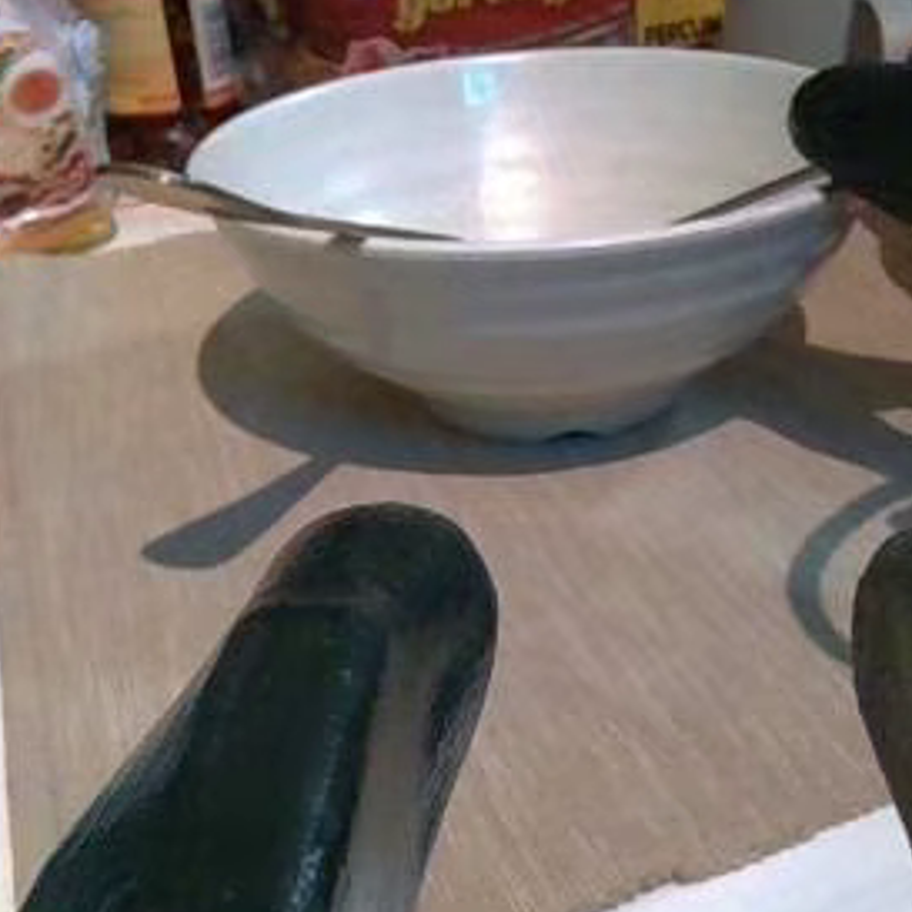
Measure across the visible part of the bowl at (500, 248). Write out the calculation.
Real size ≈ 12.4 cm
Opposite edges: (250, 276), (845, 210)
Size in the image = √((845 - 250)² + (276 - 210)²) = 599 px
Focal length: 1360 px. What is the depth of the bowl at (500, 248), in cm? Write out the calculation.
Distance from the camera = focal length × real size / size in the image = 1360 × 12.4 / 599 = 28.2 cm
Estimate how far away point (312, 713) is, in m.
0.071
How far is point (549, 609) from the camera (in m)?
0.260
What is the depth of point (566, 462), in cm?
31.0
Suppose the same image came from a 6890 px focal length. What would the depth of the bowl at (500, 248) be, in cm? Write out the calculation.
Distance from the camera = focal length × real size / size in the image = 6890 × 12.4 / 599 = 142.6 cm
